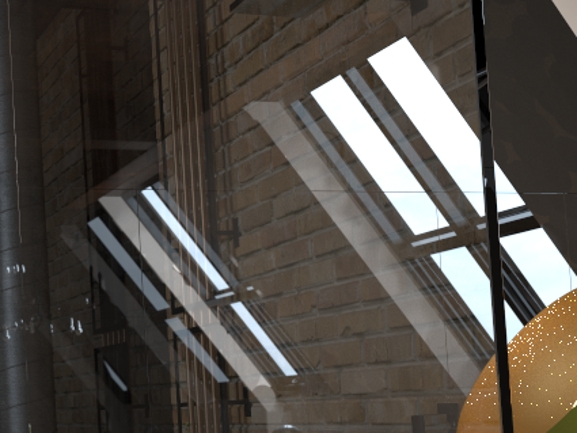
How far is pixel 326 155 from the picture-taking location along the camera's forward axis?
994mm

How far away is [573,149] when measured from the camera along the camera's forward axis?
18.0 ft

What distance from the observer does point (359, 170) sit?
94 centimetres

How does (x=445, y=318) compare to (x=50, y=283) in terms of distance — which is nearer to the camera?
(x=445, y=318)

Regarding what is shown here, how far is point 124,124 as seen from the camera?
1.51 metres

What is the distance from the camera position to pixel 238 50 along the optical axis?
1.17 m

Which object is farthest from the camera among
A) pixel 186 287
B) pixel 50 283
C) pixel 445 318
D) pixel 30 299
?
pixel 30 299

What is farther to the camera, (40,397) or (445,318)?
(40,397)

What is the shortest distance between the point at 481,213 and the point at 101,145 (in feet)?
2.96

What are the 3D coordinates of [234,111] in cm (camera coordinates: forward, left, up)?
(118, 5, 10)

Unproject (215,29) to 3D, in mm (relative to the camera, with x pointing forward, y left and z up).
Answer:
(1222, 73, 186)

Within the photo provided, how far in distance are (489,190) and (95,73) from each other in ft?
3.07

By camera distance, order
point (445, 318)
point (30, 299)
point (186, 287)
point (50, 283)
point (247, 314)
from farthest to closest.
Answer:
point (30, 299) > point (50, 283) > point (186, 287) > point (247, 314) > point (445, 318)

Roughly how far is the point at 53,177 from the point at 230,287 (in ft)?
2.41

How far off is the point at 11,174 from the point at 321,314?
4.09 feet

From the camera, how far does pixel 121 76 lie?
152 centimetres

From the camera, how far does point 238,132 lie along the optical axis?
3.83 feet

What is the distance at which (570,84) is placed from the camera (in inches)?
218

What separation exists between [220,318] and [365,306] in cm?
31

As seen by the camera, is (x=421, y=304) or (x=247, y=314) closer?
(x=421, y=304)

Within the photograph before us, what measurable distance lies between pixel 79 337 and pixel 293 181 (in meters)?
0.76

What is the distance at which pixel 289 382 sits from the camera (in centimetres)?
106

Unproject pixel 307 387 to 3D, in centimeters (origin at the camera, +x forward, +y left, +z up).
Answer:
(103, -2, -15)
